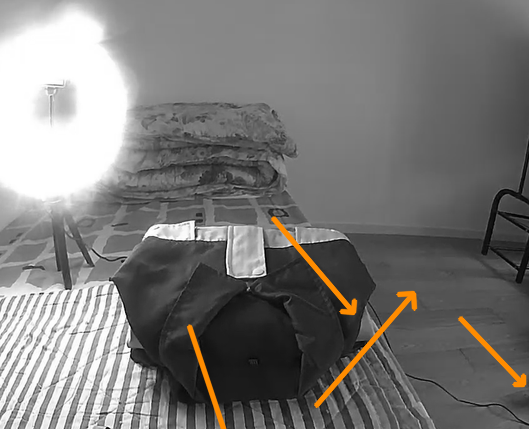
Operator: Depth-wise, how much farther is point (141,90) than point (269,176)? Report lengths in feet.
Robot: 0.9 ft
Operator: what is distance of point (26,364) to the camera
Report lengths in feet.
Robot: 1.5 ft
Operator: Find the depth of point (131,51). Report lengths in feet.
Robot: 5.1 ft
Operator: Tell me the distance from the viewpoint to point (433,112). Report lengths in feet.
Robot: 5.9 ft
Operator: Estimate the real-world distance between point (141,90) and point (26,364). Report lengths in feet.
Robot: 4.6 ft
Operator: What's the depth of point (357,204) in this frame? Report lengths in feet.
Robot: 6.3 ft
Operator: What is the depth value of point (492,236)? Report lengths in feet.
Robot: 6.4 ft
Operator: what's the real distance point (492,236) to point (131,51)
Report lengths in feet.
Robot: 6.9 ft
